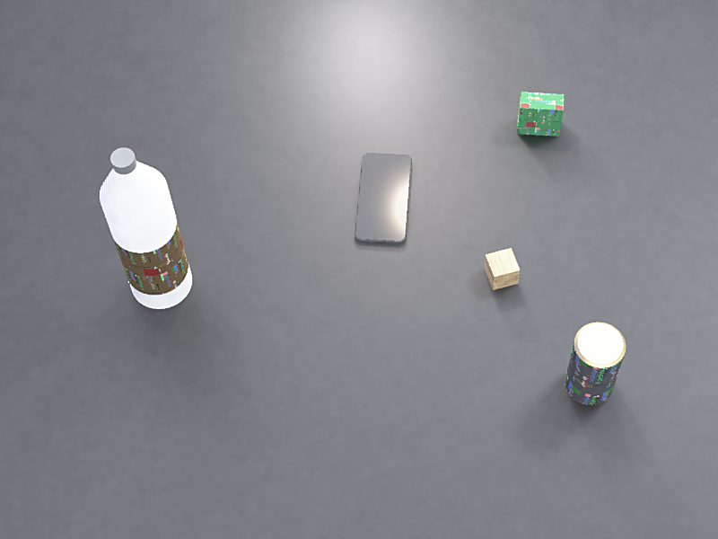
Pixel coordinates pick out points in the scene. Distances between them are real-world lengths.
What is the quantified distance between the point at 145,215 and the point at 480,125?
595 mm

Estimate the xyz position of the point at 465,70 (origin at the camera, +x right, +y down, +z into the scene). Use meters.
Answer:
(0.168, -0.313, 2.095)

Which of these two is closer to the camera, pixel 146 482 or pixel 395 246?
pixel 146 482

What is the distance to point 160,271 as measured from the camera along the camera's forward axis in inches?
71.24

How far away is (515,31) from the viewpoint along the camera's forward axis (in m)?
2.132

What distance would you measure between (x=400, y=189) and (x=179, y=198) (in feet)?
1.087

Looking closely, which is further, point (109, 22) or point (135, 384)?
point (109, 22)

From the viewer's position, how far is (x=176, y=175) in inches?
79.10

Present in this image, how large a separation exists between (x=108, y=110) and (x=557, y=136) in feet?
2.288

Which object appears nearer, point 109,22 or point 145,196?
point 145,196

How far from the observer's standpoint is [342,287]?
1.904 meters

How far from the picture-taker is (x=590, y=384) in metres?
1.744

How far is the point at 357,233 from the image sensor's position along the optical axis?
193.9cm

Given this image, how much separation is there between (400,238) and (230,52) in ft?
1.466

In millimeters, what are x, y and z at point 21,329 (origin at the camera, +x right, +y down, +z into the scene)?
(-477, 85, 1884)

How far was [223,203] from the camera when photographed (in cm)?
198.1

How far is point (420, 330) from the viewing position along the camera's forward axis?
1.865m
